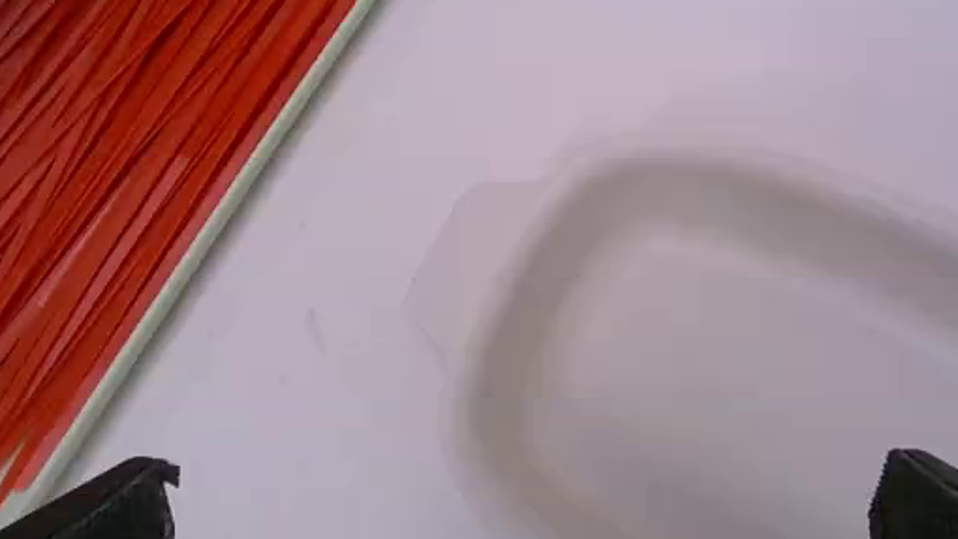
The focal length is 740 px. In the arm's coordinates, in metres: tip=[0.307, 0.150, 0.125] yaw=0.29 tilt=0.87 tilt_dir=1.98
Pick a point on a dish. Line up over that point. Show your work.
Dish: at (763, 333)
Spot straight below the gripper: (593, 525)
Offset right in the picture ~ 0.060 m
Offset up in the picture ~ 0.061 m
Picture right, in the arm's axes = (cos(yaw), sin(yaw)) = (cos(0.29), sin(0.29)) = (0.958, 0.286)
Picture up, in the arm's axes = (-sin(yaw), cos(yaw)) = (-0.286, 0.958)
Move = offset right * picture right + offset up * picture up = 0.060 * (0.958, 0.286) + 0.061 * (-0.286, 0.958) = (0.040, 0.076) m
Goal = tip + move = (0.307, 0.150) + (0.040, 0.076) = (0.347, 0.226) m
Distance to move = sqrt(0.040**2 + 0.076**2) = 0.086 m
Already lined up (within 0.02 m)? 0.086 >= 0.02, so no
